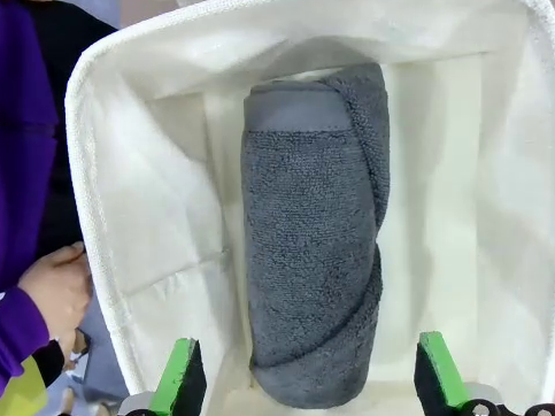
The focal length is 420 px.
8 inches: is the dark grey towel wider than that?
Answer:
no
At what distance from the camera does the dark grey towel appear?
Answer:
approximately 9.0 inches
